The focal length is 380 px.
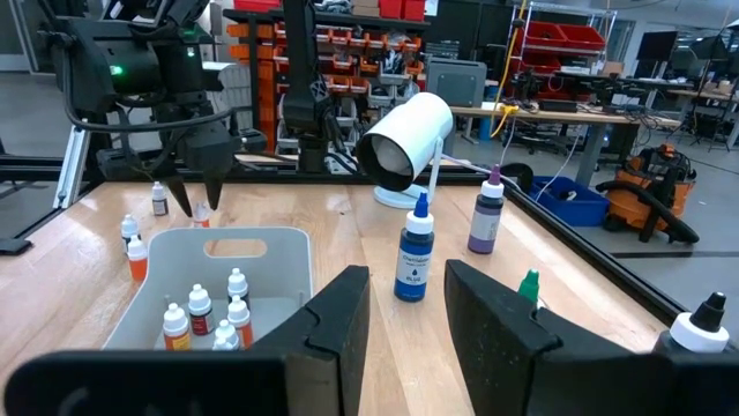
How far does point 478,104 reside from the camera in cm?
208.5

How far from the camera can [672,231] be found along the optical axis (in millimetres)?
2231

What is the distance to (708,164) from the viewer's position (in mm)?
3933

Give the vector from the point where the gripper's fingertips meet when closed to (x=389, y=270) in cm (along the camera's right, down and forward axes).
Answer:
(1.0, 5.2, 32.2)

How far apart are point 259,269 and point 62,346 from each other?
0.526ft

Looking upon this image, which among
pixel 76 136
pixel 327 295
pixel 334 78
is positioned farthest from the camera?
pixel 334 78

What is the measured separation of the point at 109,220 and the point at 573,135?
398.2cm

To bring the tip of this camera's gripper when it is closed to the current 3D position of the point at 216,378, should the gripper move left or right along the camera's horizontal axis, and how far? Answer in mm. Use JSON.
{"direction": "left", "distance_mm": 25}

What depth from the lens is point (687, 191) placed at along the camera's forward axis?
218.3 cm

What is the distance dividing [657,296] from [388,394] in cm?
31.6

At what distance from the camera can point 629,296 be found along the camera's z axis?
1.360 ft

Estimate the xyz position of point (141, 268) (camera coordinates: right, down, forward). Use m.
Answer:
(-0.233, 0.060, 0.375)

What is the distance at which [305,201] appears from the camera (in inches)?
23.36

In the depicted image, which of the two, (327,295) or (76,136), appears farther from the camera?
(76,136)

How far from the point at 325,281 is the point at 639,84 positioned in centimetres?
372.5

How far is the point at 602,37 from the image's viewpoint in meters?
3.479

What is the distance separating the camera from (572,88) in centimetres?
326.7

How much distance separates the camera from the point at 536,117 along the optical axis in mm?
2141

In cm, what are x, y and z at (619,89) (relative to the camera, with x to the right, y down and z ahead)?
(193.8, -93.8, 290.3)

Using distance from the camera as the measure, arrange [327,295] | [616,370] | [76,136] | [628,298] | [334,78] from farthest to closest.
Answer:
[334,78], [76,136], [628,298], [327,295], [616,370]

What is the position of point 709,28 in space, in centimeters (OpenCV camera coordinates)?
(361.2, -193.7, 398.0)

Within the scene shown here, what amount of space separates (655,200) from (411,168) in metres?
2.276

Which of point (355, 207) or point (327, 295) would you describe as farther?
point (355, 207)

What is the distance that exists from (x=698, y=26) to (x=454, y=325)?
18.291 feet

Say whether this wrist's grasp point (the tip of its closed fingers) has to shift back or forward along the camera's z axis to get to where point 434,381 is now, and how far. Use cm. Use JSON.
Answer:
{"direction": "forward", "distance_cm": 18.4}

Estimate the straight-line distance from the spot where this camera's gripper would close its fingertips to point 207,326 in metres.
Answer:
0.264

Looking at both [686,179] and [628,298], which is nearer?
[628,298]
